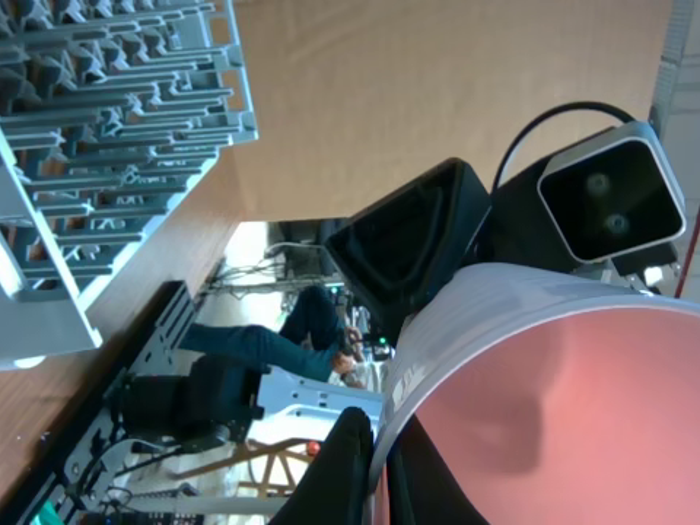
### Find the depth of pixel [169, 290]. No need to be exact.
0.65 m.

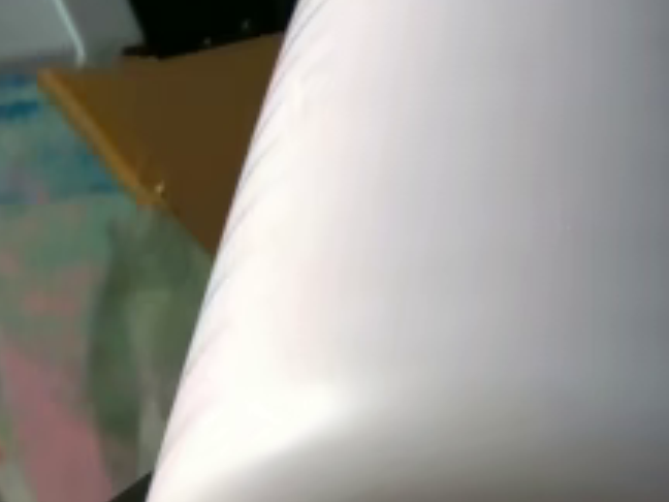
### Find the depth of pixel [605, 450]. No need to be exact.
0.06 m.

